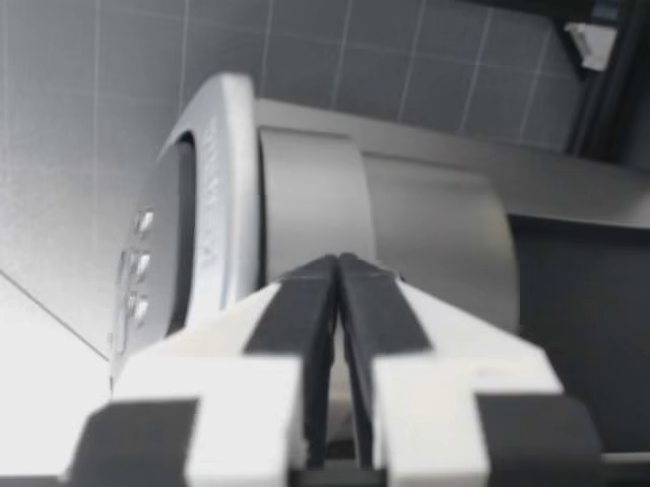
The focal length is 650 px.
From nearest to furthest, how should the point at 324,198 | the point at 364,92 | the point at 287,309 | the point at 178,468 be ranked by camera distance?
the point at 178,468, the point at 287,309, the point at 324,198, the point at 364,92

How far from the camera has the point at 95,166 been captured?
39.6 centimetres

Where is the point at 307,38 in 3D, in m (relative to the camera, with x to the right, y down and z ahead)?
(-0.023, -0.122, 0.392)

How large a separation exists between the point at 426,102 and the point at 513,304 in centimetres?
26.3

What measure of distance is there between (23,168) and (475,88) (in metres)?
0.290

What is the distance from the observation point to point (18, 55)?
1.180 ft

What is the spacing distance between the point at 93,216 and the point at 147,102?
8.1 centimetres

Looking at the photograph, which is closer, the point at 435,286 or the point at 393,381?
the point at 393,381

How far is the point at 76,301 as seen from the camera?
0.429m

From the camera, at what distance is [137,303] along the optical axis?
205 millimetres

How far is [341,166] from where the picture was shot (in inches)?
6.88

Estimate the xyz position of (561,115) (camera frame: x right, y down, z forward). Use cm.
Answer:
(15.3, -8.9, 46.1)

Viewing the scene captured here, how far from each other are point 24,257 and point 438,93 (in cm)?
28.6

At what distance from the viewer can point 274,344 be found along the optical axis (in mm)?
73

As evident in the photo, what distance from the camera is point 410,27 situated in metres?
0.405

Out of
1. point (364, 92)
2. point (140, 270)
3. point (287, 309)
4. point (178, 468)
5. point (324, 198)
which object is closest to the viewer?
point (178, 468)

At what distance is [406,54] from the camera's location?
0.413 m

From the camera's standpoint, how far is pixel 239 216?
0.499 feet

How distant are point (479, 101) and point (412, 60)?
2.30 inches

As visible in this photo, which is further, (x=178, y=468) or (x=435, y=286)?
(x=435, y=286)

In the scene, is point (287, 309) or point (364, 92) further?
point (364, 92)

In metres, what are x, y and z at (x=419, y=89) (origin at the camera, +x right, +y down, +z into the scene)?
(0.049, -0.099, 0.426)
